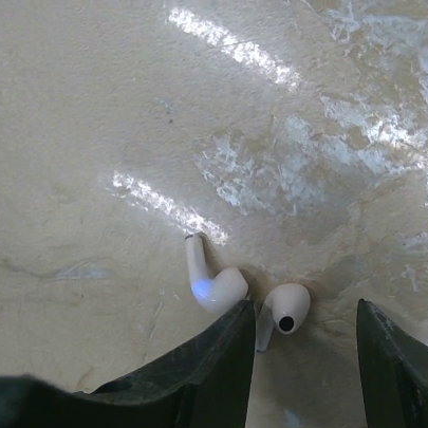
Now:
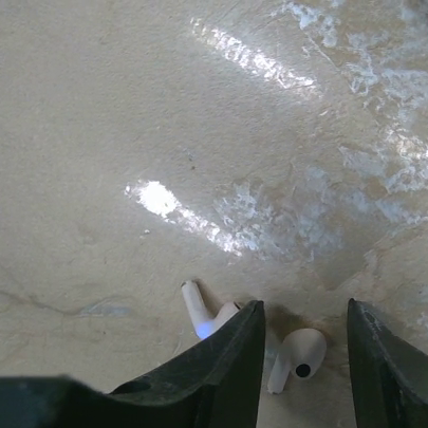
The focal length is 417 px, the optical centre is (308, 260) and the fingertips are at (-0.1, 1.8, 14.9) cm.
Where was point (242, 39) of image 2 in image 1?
out of view
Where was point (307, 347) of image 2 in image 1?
[290, 301]
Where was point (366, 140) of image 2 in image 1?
[347, 88]
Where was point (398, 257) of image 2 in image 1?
[382, 208]
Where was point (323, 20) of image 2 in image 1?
out of view
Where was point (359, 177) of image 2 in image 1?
[341, 127]
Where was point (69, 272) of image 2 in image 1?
[43, 233]
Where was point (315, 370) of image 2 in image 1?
[299, 324]
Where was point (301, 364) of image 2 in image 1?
[284, 316]
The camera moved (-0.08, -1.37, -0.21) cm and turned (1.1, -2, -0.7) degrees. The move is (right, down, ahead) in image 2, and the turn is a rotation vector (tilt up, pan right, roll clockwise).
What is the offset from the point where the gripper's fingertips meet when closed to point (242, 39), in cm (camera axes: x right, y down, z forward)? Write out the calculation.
Match in image 1: out of view, so can't triangulate
Depth by eye ≈ 14.3 cm
Right of the camera = (x - centre x) × depth / focal length = (242 - 308) × 14.3 / 417 = -2.3 cm
Down from the camera = (y - centre y) × depth / focal length = (39 - 260) × 14.3 / 417 = -7.6 cm
From the fingertips = (right, down, depth) - fingertips = (-2.3, -7.6, 14.3) - (-0.1, 1.8, 14.9) = (-2.2, -9.4, -0.6) cm
Would the fingertips close on that exact spot? no
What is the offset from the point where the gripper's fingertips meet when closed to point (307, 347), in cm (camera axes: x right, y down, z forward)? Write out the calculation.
Match in image 1: (290, 301)
Lens distortion: small
Corrected for the turn = (290, 301) rotated by (-1.1, 2, 0.7) degrees = (304, 309)
Parallax in y = 309 - 347 = -38 px
Pixels from centre = 309 - 260 = 49 px
Depth = (focal length × move down - pixels from centre × move ahead) / parallax = (417 × (-1.37) - 49 × (-0.21)) / (-38) = (-571.29 - (-10.29)) / (-38) = -561 / (-38) = 14.8 cm
Right of the camera = (x - centre x) × depth / focal length = (307 - 308) × 14.8 / 417 = 0.0 cm
Down from the camera = (y - centre y) × depth / focal length = (347 - 260) × 14.8 / 417 = 3.1 cm
From the fingertips = (right, down, depth) - fingertips = (0.0, 3.1, 14.8) - (-0.1, 1.8, 14.9) = (0.1, 1.3, -0.1) cm
Would the fingertips close on that exact spot? yes
